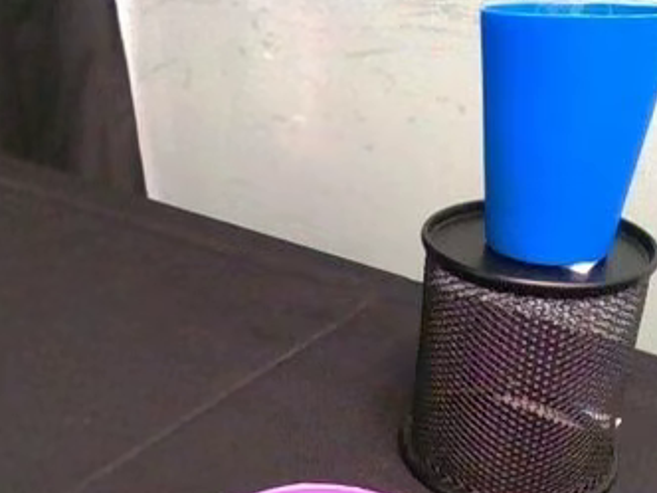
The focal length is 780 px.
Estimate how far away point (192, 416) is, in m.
0.36
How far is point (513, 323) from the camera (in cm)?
26.5
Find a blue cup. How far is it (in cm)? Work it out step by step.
Position in the image: (574, 70)
Edges: (485, 133), (646, 133)
Size in pixels = 646 − 485 = 161 px
Physical size ≈ 5.0 cm
Distance = focal length × physical size ÷ size in pixels = 780 × 5.0 ÷ 161 = 24.2 cm
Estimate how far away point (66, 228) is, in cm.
58.6
